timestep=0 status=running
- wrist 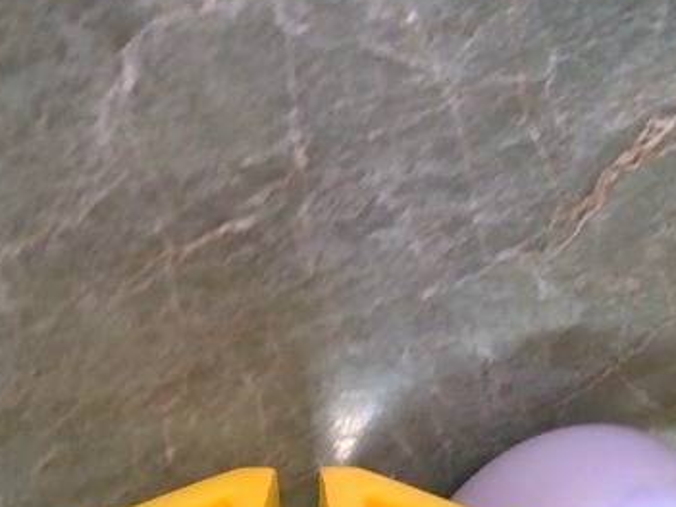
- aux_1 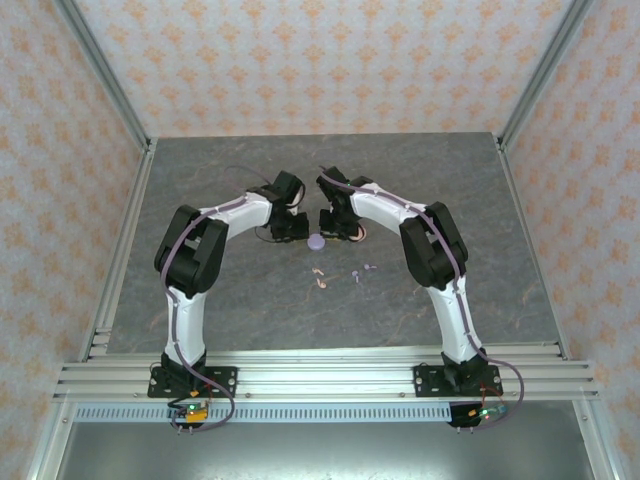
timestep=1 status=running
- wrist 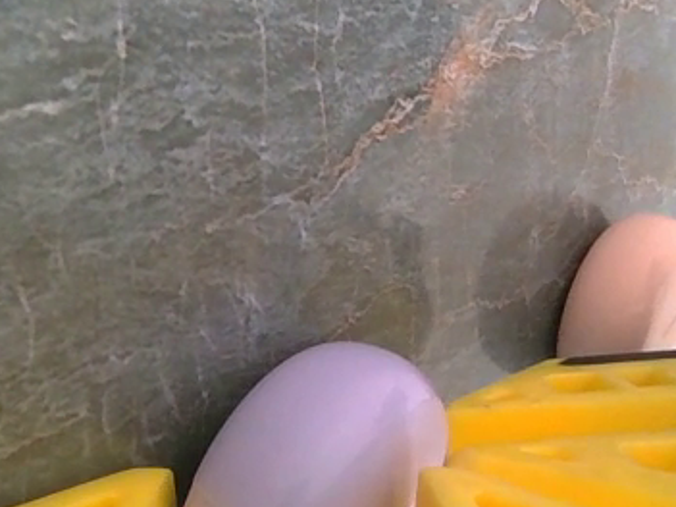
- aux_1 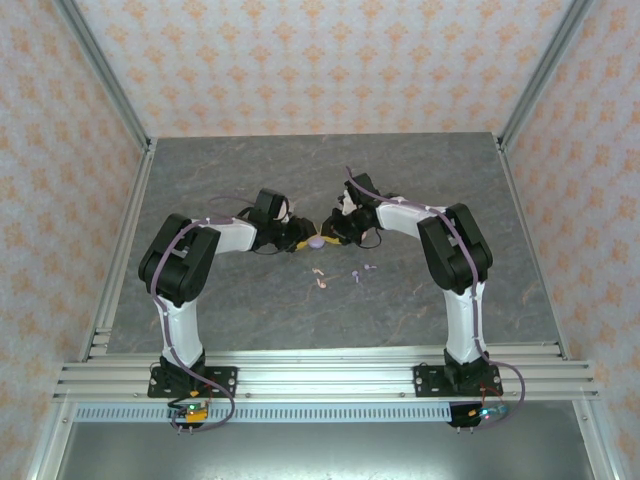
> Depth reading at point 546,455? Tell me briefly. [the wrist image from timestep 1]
Point 546,455 appears at a camera distance of 10.5 cm.
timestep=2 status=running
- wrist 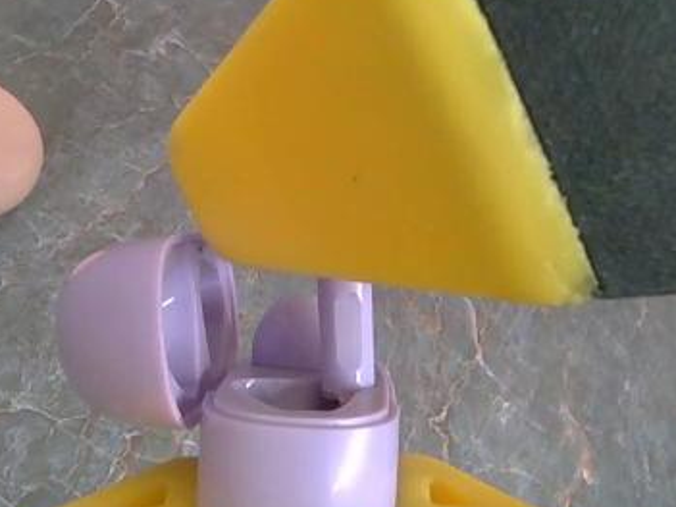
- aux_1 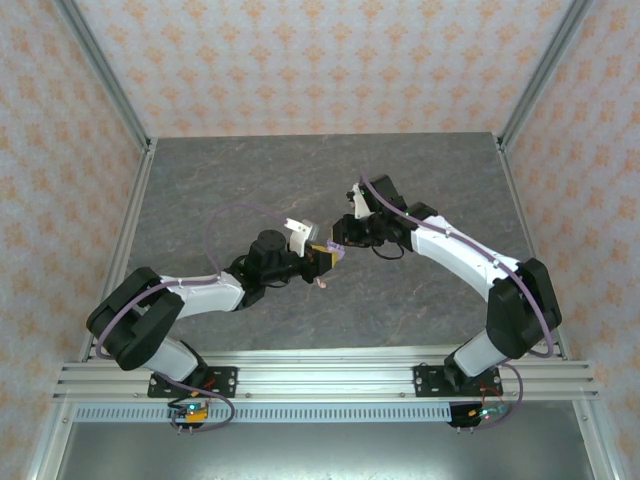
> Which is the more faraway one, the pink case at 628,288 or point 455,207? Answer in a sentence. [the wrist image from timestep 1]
From the camera's viewpoint, the farther of the pink case at 628,288 and point 455,207 is the pink case at 628,288.
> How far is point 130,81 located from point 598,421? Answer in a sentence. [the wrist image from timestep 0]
Measured point to point, point 130,81 and point 598,421 are 8.2 cm apart.
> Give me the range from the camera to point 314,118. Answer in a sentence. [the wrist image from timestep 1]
The estimated depth of point 314,118 from the camera is 9.8 cm.
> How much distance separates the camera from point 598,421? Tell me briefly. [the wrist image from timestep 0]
Along the camera's viewing axis, point 598,421 is 11.3 cm out.
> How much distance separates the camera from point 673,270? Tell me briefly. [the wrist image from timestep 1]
The z-distance from the camera to point 673,270 is 17.5 cm.
